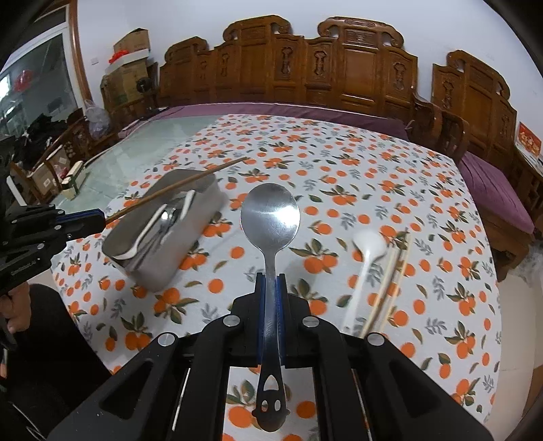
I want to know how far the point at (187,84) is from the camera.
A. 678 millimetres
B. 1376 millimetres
B.
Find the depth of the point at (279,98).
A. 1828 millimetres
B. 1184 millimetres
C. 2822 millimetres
B.
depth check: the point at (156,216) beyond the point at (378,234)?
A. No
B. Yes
B.
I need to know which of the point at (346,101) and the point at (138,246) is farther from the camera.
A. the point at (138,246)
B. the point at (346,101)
B.
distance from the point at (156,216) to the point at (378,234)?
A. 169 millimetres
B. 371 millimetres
B.
